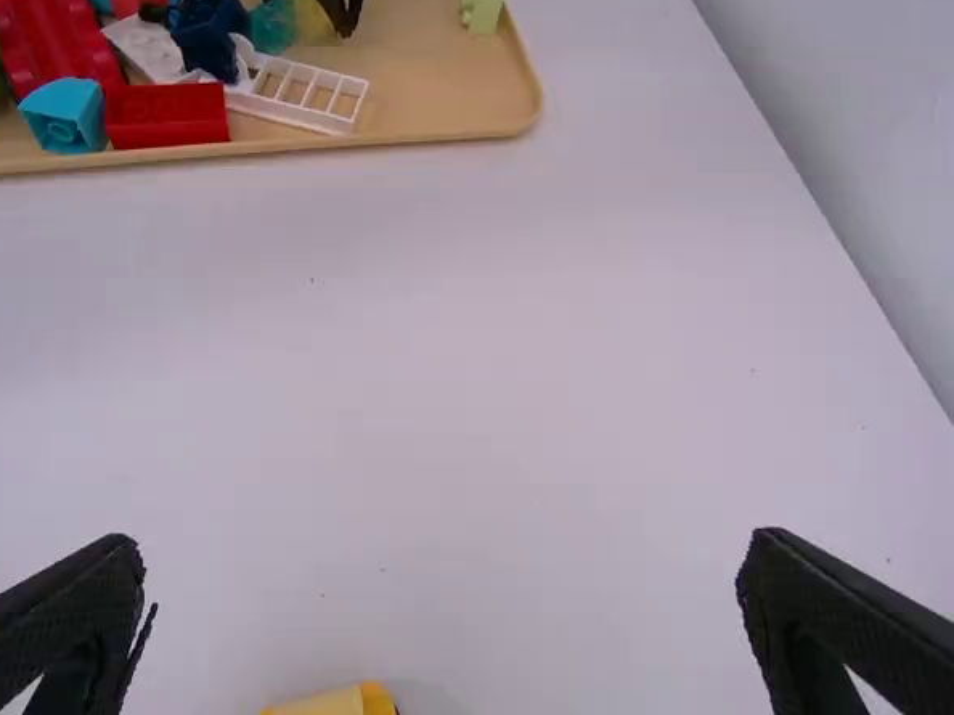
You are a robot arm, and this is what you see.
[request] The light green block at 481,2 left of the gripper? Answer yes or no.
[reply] no
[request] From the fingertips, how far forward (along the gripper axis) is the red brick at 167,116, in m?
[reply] About 0.297 m.
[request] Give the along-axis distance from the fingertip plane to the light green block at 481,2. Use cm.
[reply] 42.2 cm or so.
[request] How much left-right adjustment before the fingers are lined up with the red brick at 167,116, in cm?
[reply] 15.5 cm to the left to line up with the red brick at 167,116.
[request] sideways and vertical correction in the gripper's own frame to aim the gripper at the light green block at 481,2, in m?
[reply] The alignment correction needed for the light green block at 481,2 in the gripper's own frame is 0.024 m to the right and 0.092 m up.
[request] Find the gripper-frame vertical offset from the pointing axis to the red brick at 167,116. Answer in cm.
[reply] The TCP, moving up or down in the end effector's frame to center on the red brick at 167,116, needs to go 3.1 cm up.
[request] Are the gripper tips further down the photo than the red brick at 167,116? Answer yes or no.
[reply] Yes.
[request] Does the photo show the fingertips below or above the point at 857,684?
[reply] In the photo, the fingertips are above the point at 857,684.
